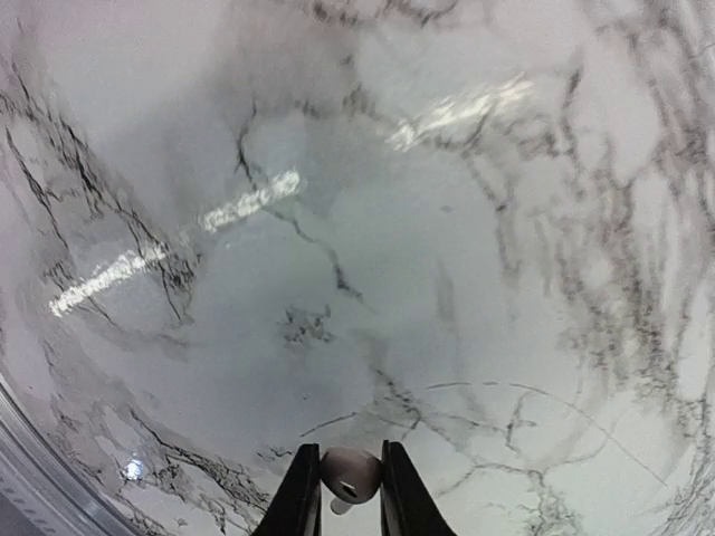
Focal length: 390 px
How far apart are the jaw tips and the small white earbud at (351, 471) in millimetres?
Approx. 11mm.
